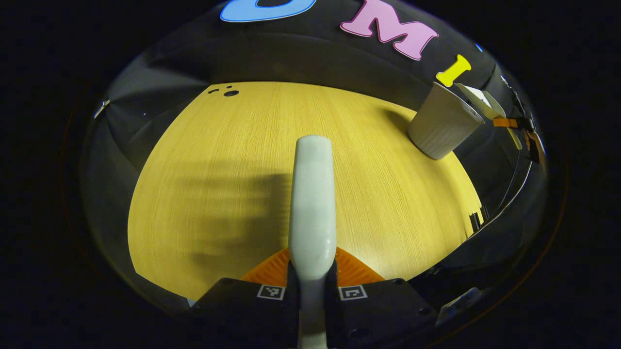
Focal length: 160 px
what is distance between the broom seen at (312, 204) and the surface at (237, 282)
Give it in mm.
Close to 86 mm.
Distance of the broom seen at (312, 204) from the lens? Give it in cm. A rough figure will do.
Somewhere near 12 cm.
